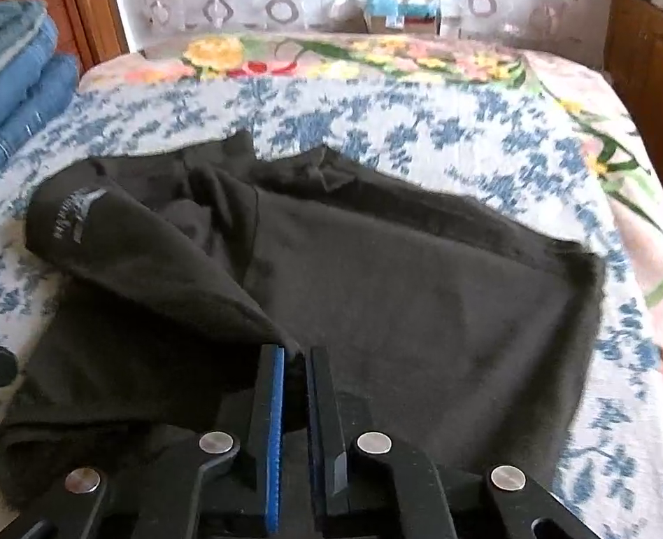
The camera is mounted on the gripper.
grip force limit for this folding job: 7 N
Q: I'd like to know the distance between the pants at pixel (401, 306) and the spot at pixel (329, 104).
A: About 10.0 inches
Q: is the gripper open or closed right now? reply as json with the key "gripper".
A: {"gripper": "closed"}
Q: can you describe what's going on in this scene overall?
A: a black two-jaw gripper is reaching toward a dark garment lying rumpled on a floral-covered surface that looks like a bed. part of the garment is folded over, showing a small pale logo. there's a stack of folded blue fabric at the left edge and some wooden furniture around the edges.
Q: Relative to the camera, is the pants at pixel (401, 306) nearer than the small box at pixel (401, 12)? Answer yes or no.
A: Yes
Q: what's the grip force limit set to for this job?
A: 7 N
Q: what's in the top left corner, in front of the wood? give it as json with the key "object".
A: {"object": "stack of folded blue fabric"}
